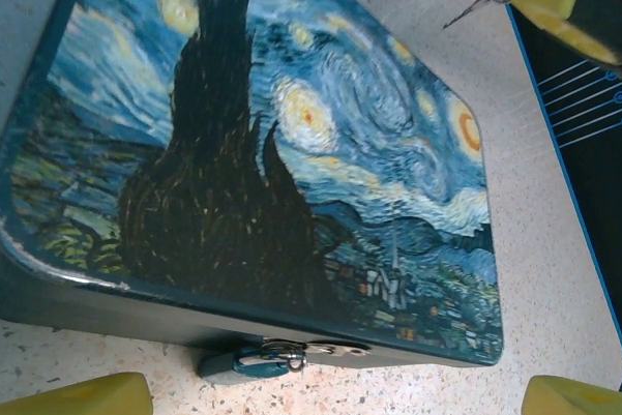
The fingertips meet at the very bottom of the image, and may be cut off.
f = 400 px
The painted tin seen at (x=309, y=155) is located 6.4 centimetres from the end effector's fingertips.
